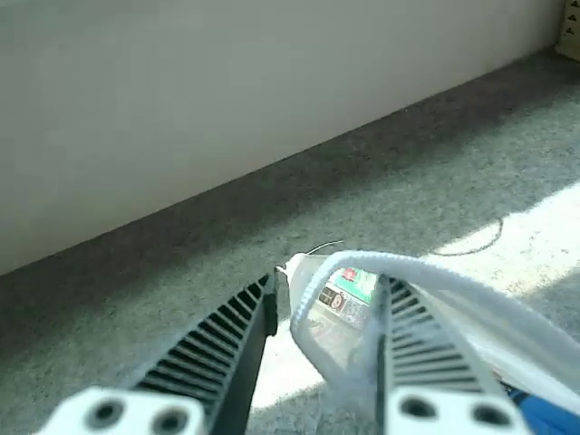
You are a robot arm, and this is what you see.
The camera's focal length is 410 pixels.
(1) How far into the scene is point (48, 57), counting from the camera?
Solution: 41 centimetres
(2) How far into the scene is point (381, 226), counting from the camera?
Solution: 47 centimetres
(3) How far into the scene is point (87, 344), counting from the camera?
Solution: 44 centimetres
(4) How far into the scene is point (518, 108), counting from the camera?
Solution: 57 centimetres
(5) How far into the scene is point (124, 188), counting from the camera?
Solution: 53 centimetres
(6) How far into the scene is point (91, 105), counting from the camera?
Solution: 46 centimetres
